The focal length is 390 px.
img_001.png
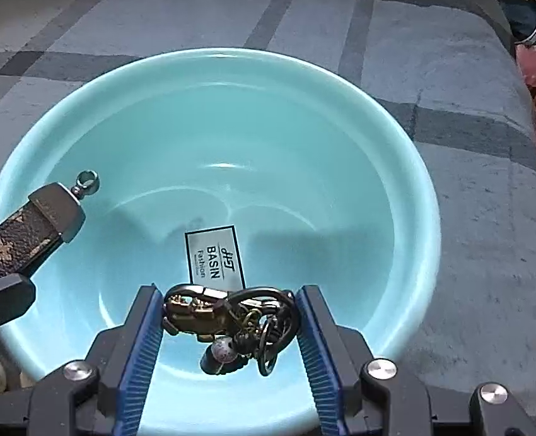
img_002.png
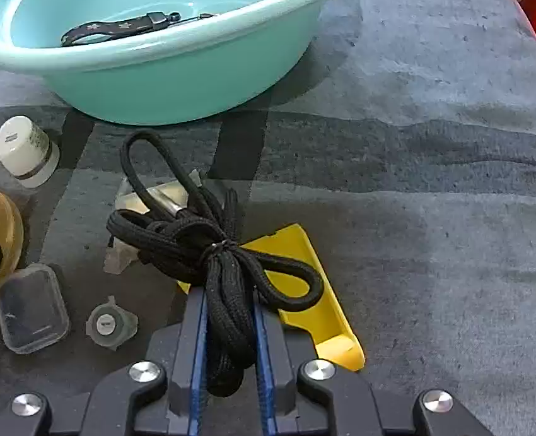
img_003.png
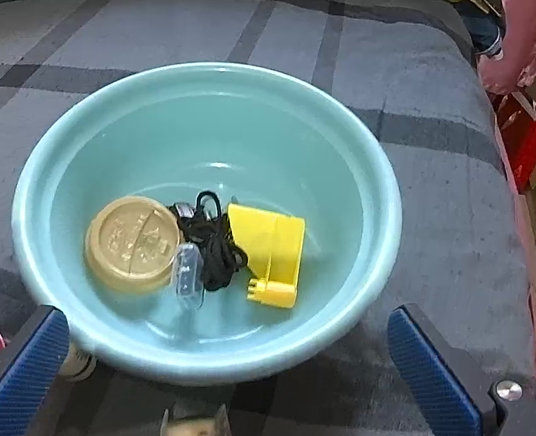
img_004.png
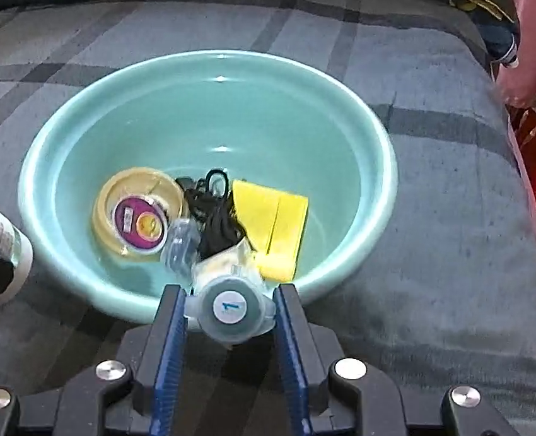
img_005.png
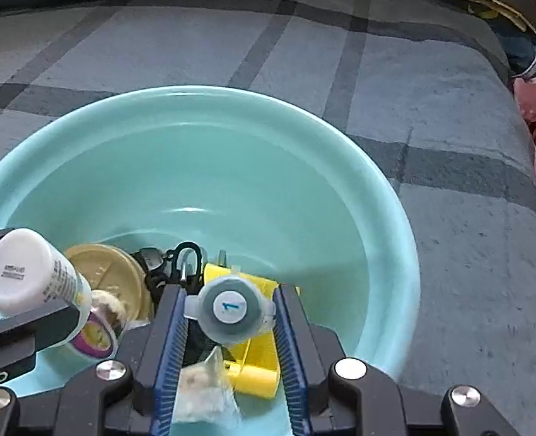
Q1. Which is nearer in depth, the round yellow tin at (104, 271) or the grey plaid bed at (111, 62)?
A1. The round yellow tin

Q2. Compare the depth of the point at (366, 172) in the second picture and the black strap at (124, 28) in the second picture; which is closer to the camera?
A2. The point at (366, 172) in the second picture

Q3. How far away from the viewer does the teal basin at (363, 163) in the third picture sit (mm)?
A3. Approx. 289 mm

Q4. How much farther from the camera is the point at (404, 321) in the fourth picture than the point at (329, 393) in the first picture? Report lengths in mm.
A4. 187 mm

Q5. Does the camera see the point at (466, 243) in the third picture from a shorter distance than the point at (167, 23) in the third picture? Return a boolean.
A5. True

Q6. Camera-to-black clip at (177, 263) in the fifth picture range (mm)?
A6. Approx. 269 mm

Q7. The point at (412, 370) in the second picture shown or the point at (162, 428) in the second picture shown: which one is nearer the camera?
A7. The point at (162, 428) in the second picture shown

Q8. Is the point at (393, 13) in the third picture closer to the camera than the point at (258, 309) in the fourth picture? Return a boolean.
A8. False

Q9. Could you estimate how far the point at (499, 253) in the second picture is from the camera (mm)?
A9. Approx. 175 mm

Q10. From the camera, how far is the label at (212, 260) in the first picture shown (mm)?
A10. Approx. 283 mm

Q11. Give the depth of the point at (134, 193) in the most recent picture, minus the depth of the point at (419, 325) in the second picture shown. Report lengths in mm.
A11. 127 mm

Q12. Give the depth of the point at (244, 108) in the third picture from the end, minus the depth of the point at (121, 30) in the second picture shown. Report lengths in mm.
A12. 73 mm

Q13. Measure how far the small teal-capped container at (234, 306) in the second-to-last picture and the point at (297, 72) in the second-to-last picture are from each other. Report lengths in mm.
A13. Approx. 271 mm

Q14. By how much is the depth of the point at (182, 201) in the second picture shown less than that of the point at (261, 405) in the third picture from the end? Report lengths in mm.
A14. 58 mm

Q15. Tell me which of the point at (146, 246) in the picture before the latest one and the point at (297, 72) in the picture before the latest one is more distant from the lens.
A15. The point at (297, 72) in the picture before the latest one

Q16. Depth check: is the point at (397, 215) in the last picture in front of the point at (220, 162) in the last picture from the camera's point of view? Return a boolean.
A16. True

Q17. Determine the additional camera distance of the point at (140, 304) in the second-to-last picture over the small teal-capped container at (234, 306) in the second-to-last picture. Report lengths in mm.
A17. Approx. 63 mm

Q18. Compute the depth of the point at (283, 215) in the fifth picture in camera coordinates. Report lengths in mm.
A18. Approx. 285 mm

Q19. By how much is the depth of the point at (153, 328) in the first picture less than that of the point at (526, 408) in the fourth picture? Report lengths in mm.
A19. 106 mm

